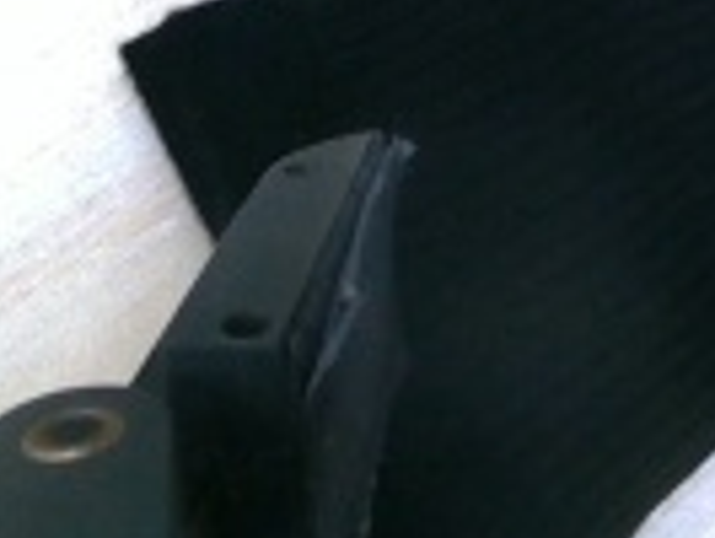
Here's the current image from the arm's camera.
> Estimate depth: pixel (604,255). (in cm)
14.9 cm.
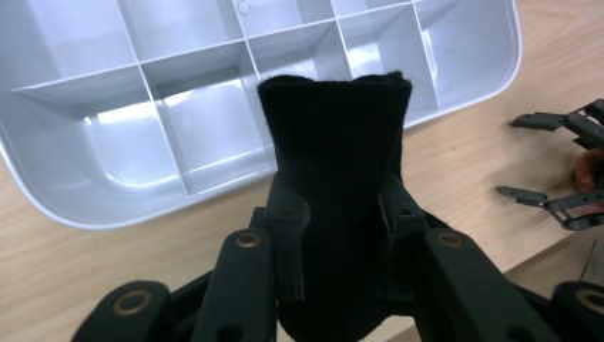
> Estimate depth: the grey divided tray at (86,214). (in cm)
15.2 cm.
